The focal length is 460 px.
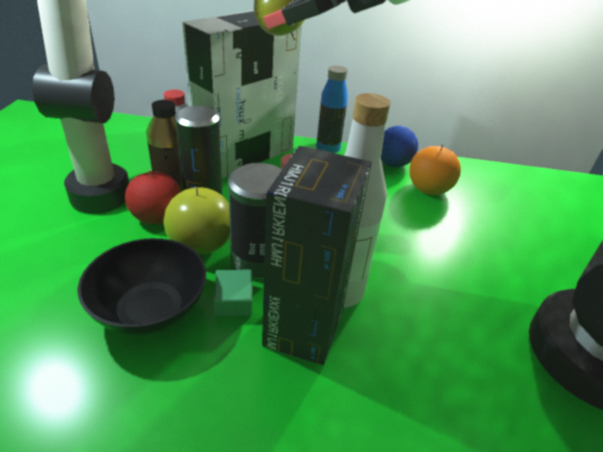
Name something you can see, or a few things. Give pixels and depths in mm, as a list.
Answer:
- box (310,250): 363 mm
- bowl (142,285): 506 mm
- block (233,293): 479 mm
- ball (399,146): 708 mm

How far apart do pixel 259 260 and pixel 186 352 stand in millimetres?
125

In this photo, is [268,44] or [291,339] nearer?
[291,339]

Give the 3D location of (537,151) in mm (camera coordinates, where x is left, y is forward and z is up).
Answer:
(-573, 1108, 182)

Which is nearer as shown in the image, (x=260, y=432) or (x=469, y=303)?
(x=260, y=432)

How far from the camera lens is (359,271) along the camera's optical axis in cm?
47.8

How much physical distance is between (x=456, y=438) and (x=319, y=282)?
7.34 inches

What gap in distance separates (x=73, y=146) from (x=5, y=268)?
0.162m

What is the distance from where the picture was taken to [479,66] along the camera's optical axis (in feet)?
3.296

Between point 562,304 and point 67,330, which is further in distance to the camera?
point 562,304

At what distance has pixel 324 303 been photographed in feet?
1.295

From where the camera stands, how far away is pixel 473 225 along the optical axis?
646 mm

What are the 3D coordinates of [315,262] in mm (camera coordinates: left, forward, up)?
(-11, 369, -29)

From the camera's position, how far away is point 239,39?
1.927ft

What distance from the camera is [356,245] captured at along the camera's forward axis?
0.451 meters

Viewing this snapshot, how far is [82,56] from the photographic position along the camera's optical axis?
20.01 inches

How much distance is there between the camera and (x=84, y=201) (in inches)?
23.22

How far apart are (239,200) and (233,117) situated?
0.224 meters
